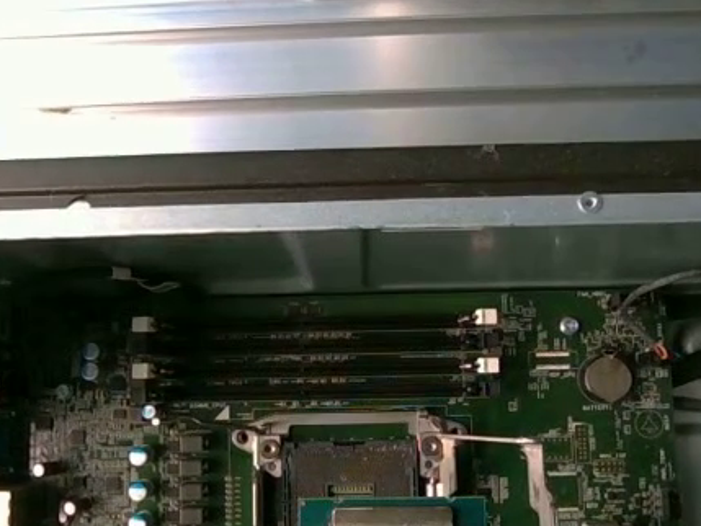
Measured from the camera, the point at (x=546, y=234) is 0.192 m away.
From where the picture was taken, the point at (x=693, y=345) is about 0.299 m away.
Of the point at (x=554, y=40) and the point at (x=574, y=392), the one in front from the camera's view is the point at (x=574, y=392).
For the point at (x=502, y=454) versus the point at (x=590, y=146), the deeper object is the point at (x=502, y=454).
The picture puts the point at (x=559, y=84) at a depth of 0.326 m.
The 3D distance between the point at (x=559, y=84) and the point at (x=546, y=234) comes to 0.161 m.
